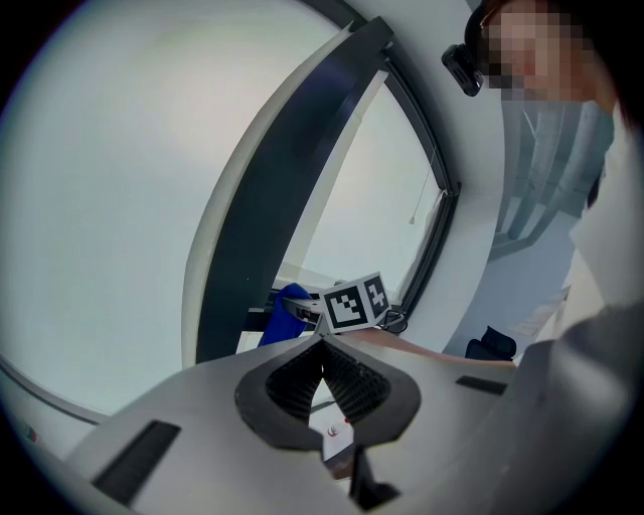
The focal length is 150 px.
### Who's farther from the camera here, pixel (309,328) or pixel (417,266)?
My answer is pixel (417,266).

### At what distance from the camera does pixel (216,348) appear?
It's about 217 mm away.

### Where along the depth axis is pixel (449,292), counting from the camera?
Roughly 652 mm from the viewpoint.

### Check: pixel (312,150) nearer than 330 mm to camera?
Yep.

